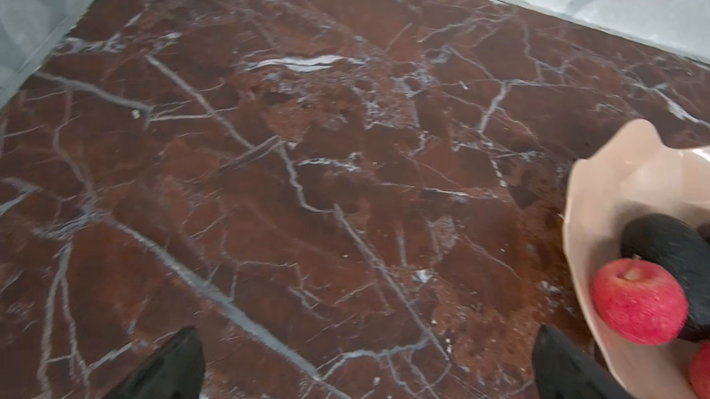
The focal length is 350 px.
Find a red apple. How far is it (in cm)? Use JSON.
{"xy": [640, 301], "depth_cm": 24.7}
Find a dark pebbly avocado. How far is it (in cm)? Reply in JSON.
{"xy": [661, 239], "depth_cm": 28.4}
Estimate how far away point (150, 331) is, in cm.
23.8
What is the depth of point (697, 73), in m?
0.474
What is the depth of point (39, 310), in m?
0.233
